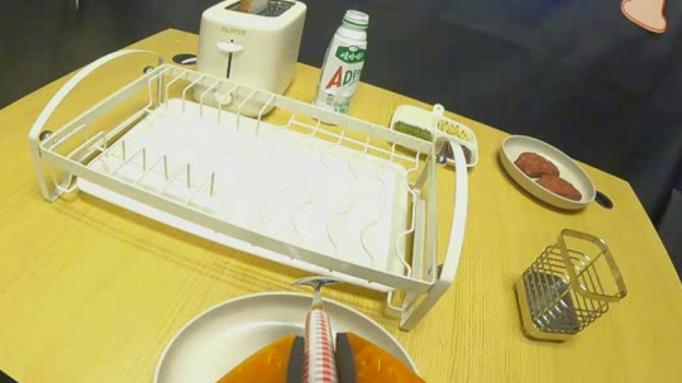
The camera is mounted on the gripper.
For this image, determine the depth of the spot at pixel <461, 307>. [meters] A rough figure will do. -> 0.43 m
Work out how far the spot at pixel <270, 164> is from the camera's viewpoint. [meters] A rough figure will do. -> 0.52 m
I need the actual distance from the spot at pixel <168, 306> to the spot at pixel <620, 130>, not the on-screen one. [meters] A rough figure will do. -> 1.17 m
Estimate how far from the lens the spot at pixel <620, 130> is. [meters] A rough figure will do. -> 0.96 m
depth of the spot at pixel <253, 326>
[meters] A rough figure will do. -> 0.32 m
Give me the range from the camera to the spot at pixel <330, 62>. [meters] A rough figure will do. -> 0.59 m
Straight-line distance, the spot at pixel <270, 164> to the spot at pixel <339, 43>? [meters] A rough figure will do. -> 0.24 m
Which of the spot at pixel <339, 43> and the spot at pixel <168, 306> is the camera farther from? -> The spot at pixel <339, 43>
